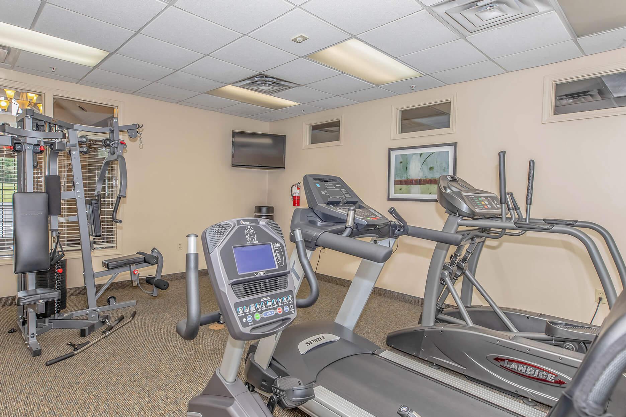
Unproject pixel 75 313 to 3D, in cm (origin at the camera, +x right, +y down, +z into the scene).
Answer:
(-225, 99, 334)

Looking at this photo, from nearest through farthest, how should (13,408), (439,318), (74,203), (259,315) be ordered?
(259,315) → (13,408) → (439,318) → (74,203)

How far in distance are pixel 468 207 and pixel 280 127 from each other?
4.32 m

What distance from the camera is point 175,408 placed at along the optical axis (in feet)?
7.28

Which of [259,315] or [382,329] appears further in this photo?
[382,329]

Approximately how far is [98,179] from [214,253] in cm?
335

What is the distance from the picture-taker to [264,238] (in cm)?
137

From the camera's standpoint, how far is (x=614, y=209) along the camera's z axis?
3.23 m

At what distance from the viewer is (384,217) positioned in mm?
2373

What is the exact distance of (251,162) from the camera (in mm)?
6014

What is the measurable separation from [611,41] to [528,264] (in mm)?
2089

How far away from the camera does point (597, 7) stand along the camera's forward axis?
257 centimetres

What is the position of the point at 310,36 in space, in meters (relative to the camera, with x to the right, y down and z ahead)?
(-0.03, -1.45, 3.02)

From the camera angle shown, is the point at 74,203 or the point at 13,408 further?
the point at 74,203

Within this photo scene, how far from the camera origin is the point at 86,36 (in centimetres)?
306

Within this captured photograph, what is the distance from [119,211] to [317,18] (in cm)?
371

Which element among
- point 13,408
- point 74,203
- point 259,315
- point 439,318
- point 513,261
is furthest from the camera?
point 74,203

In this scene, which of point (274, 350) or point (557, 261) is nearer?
point (274, 350)

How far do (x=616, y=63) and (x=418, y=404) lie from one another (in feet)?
11.0

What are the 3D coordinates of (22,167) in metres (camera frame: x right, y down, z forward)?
(-2.65, -0.37, 3.20)

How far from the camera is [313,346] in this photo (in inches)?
96.6

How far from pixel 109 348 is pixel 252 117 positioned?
14.0 ft

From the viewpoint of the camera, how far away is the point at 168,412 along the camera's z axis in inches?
85.8
